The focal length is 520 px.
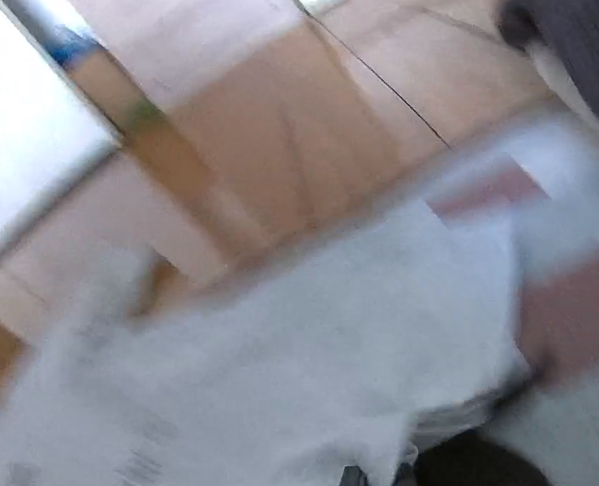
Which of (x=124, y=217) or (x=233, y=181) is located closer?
(x=233, y=181)

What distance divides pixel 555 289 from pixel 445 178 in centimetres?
16.1

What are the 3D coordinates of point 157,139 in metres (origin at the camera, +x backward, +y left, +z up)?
(-1.216, 0.339, 0.254)

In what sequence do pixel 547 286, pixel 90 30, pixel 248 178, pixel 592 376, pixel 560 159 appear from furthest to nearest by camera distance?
1. pixel 90 30
2. pixel 248 178
3. pixel 560 159
4. pixel 547 286
5. pixel 592 376

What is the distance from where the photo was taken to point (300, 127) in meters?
0.692

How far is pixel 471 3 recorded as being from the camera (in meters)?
0.733

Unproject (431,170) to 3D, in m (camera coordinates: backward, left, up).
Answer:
(-0.423, -0.106, 0.062)

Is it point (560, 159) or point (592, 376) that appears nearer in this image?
point (592, 376)

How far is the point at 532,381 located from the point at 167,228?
57.0cm

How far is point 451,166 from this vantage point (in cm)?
41.1

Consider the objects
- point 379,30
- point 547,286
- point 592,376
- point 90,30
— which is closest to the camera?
point 592,376

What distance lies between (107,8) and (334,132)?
935mm

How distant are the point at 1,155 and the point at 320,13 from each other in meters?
1.023

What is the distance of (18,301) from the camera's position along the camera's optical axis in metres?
1.022

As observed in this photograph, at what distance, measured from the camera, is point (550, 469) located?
0.187 m

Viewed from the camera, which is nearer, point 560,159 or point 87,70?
point 560,159

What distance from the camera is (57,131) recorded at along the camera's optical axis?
1.426m

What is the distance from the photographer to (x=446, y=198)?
14.91 inches

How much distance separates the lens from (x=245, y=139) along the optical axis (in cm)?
78.7

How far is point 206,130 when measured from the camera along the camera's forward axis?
38.69 inches

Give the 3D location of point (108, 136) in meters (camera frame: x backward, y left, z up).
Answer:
(-1.459, 0.560, 0.326)

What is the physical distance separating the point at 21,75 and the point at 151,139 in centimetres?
49.7

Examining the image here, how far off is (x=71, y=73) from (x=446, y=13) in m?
1.084
